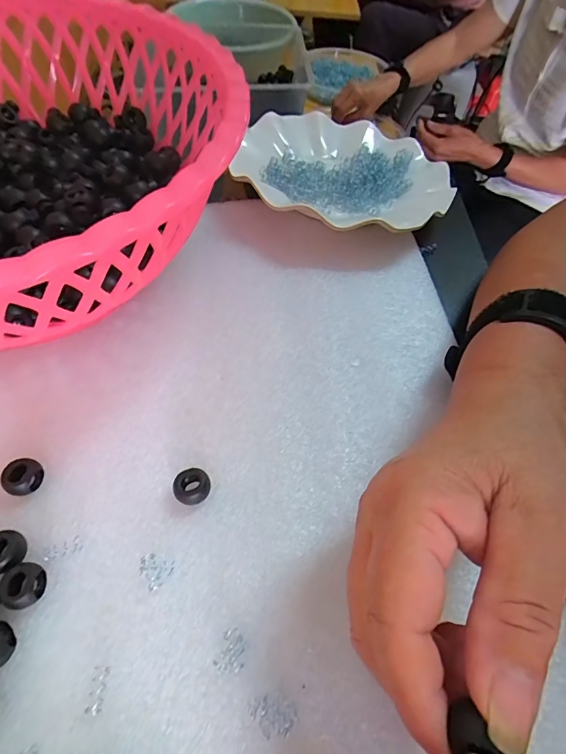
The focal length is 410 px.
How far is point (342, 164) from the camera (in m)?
0.321
